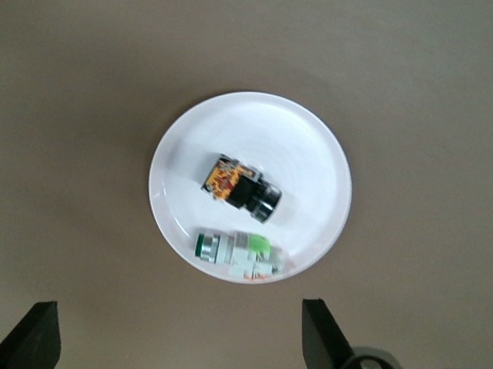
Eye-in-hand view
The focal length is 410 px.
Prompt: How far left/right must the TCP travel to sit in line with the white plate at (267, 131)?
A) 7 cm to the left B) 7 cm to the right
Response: B) 7 cm to the right

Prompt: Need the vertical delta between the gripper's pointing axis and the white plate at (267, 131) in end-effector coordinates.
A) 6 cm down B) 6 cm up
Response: B) 6 cm up

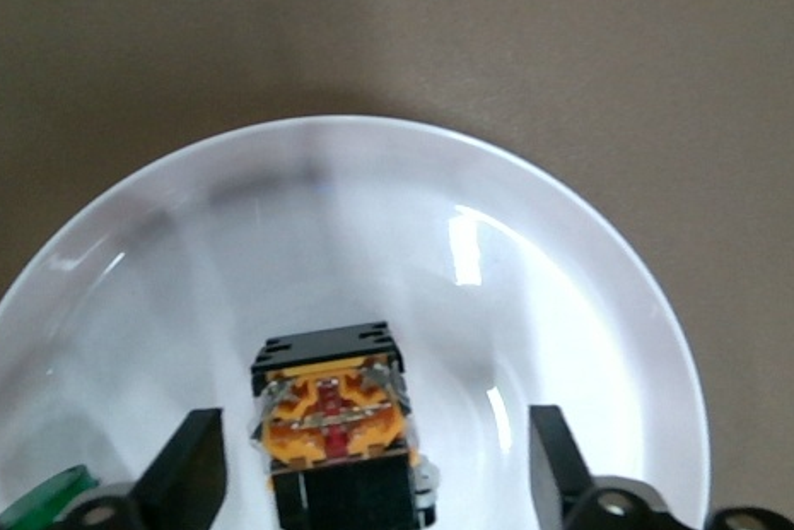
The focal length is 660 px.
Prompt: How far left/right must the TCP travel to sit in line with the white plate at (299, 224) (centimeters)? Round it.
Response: 2 cm to the left

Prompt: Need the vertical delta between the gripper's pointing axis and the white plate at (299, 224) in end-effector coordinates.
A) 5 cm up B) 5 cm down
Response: A) 5 cm up

